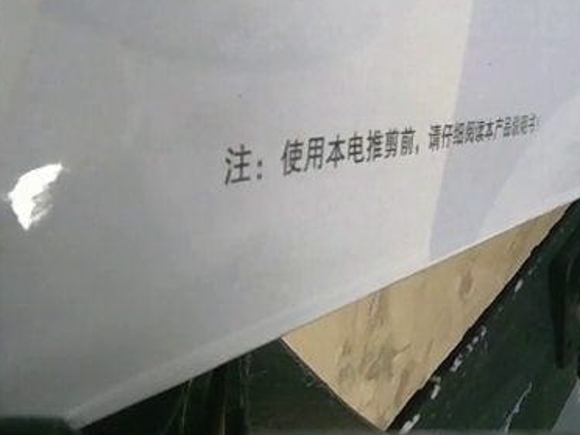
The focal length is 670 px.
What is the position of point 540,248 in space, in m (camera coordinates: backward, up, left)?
(-0.358, -0.016, -0.131)

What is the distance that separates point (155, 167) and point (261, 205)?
2.0 centimetres

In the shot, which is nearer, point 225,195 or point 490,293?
point 225,195

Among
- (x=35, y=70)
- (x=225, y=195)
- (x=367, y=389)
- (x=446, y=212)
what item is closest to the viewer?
(x=35, y=70)

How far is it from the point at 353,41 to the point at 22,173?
0.190 feet

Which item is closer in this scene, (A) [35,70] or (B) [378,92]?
(A) [35,70]

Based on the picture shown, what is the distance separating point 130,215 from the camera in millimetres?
73

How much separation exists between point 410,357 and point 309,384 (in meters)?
0.169

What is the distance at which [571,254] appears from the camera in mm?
373

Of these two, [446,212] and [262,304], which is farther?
[446,212]

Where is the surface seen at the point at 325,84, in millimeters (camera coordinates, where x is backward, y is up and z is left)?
(-98, 19, -5)

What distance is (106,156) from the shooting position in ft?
0.227

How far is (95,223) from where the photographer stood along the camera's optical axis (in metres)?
0.070

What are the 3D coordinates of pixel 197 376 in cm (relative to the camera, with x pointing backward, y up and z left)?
(-8.8, -2.1, 1.2)

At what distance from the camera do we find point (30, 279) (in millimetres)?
65

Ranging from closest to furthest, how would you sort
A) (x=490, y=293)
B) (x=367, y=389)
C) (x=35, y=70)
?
(x=35, y=70) → (x=367, y=389) → (x=490, y=293)

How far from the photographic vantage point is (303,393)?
8.5 cm

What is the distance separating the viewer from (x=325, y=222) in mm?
104

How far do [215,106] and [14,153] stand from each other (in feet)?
0.088

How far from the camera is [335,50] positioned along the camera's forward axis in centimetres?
9.9

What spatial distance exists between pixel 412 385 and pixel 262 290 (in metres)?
0.177

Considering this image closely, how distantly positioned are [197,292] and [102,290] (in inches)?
0.59

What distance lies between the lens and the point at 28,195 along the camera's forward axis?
63 millimetres
